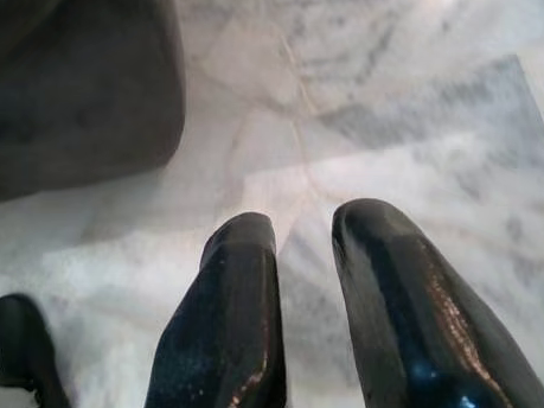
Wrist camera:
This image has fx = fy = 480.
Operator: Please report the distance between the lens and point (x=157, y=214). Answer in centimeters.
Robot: about 62.4 cm
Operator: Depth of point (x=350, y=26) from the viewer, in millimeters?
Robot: about 658 mm
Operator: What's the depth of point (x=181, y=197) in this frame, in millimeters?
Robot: about 626 mm
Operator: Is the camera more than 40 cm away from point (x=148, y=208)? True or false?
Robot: true
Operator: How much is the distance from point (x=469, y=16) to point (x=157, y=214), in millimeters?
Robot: about 508 mm
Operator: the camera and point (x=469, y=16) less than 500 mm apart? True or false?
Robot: false
